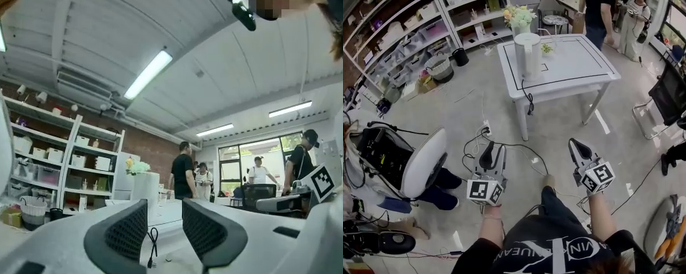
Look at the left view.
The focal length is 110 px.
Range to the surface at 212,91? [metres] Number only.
2.28

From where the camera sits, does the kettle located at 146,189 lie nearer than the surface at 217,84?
yes

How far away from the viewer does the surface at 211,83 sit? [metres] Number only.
2.08

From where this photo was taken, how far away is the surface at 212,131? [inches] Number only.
127

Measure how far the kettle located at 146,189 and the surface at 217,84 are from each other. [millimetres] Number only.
2361

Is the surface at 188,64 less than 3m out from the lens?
yes

